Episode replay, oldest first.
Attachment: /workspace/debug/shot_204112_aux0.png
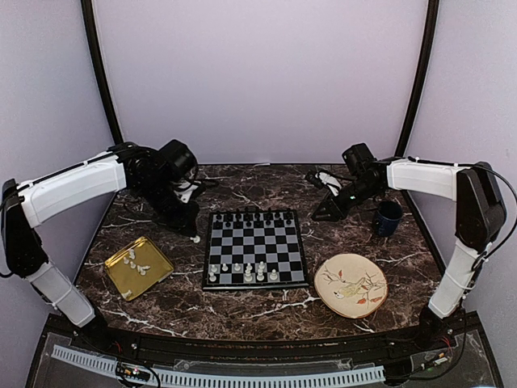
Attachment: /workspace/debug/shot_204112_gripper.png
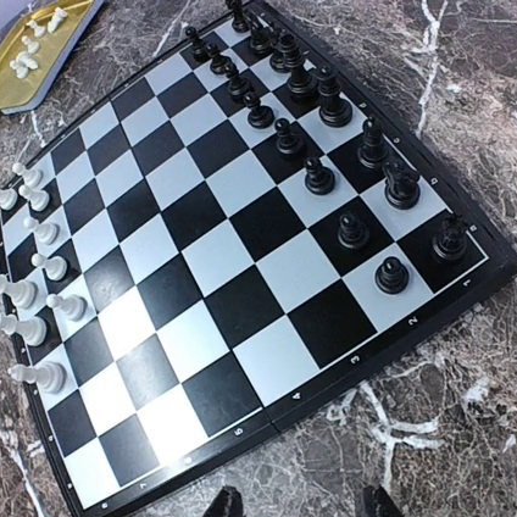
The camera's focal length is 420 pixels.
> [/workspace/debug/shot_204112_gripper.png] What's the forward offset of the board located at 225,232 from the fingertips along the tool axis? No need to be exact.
6 inches.
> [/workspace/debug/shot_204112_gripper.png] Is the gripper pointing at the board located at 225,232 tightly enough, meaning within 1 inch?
No.
